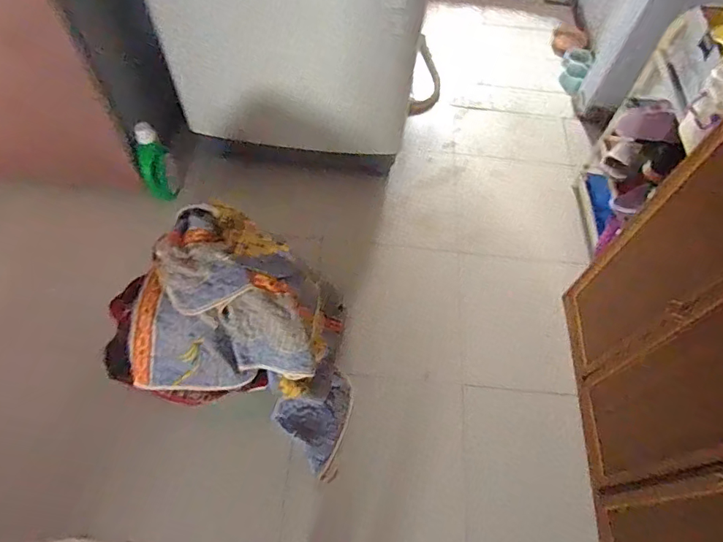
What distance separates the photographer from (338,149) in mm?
2000

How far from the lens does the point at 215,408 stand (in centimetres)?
144.2

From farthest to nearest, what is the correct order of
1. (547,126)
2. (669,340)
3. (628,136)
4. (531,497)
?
(547,126)
(628,136)
(531,497)
(669,340)

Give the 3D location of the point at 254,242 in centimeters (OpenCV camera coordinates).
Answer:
(-27.0, -7.1, 119.3)

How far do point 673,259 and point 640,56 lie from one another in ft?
3.800

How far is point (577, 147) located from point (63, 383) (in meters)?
2.343

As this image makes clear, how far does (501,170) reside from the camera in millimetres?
2014

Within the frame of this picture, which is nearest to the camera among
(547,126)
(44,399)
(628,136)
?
(628,136)

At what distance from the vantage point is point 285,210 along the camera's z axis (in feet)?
6.718

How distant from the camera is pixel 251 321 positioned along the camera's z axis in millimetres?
1178

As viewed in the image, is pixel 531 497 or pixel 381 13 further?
pixel 381 13

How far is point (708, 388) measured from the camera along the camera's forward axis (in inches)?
39.83

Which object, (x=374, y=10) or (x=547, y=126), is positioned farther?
(x=547, y=126)

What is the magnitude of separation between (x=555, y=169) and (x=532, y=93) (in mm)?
764

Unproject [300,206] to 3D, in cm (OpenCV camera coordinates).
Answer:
(-26.3, -28.0, 204.8)

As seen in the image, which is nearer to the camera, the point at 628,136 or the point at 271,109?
the point at 628,136

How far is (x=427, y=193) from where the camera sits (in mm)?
1992

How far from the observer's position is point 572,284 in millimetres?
1661

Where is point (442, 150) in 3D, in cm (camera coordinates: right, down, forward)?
(36.8, -55.1, 215.2)

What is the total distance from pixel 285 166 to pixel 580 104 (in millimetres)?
1437

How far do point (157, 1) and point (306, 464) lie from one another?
1521 mm

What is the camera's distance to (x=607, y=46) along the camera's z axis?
2.083 metres

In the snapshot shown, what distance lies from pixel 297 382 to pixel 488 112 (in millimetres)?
1552
